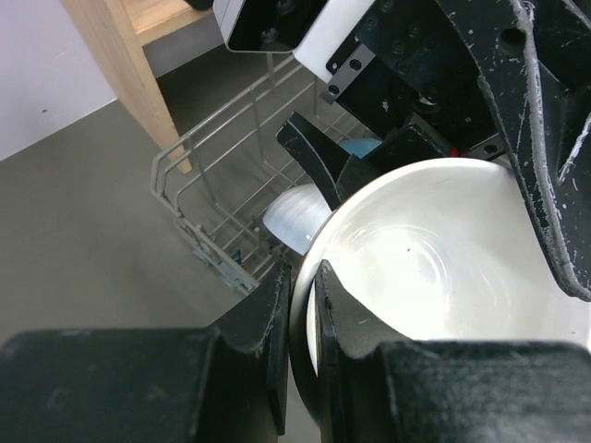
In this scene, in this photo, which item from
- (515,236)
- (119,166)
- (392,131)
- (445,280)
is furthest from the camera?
(119,166)

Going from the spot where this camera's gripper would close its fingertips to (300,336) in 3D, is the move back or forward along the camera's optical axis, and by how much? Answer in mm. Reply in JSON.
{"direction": "back", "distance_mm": 38}

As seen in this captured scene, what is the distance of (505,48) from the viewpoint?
0.111m

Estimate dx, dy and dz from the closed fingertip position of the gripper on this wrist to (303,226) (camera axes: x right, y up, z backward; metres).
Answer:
(0.002, 0.015, -0.182)

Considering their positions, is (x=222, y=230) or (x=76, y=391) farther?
(x=222, y=230)

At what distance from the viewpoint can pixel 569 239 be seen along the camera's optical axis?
0.107 meters

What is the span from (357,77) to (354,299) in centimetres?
13.2

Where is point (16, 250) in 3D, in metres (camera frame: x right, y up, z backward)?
(-0.365, -0.037, -0.458)

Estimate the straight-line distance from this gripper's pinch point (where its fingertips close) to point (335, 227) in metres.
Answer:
0.033

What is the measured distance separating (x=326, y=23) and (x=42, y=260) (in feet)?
1.518

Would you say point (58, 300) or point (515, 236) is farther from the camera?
point (58, 300)

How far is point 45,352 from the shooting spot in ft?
0.110

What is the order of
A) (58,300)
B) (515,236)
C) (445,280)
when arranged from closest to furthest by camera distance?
(515,236) → (445,280) → (58,300)

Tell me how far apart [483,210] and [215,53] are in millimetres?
609

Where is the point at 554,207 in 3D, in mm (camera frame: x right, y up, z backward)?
(77, 4, -108)

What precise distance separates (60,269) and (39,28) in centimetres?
30.7

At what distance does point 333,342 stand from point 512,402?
1.63 inches

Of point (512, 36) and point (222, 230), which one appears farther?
point (222, 230)

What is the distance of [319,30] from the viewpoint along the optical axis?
17.4cm

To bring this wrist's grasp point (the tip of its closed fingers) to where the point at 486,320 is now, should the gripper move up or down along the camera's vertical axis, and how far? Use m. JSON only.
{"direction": "down", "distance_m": 0.024}

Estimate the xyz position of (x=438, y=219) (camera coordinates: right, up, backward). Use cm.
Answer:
(6.0, 0.1, -15.5)

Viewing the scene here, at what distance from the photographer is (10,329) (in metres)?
0.412

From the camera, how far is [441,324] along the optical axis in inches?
6.50

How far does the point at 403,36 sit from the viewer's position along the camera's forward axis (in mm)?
150

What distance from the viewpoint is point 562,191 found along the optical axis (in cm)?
11.0

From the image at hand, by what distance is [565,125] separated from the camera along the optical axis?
0.118 m
